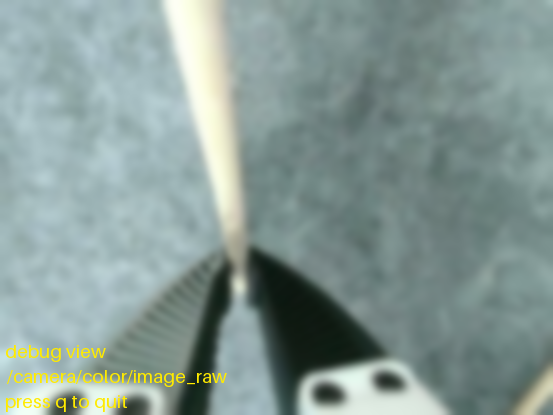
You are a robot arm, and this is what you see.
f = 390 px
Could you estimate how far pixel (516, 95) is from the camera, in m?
0.115
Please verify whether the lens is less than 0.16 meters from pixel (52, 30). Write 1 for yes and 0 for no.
1
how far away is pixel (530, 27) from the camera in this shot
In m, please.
0.107
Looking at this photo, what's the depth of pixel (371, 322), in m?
0.135
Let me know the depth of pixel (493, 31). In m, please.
0.108
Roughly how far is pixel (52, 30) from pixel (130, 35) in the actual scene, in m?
0.022
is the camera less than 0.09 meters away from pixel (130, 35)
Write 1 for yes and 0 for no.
0
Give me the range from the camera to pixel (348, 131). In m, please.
0.119
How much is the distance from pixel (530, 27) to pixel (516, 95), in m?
0.018
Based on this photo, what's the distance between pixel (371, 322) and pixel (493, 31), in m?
0.096
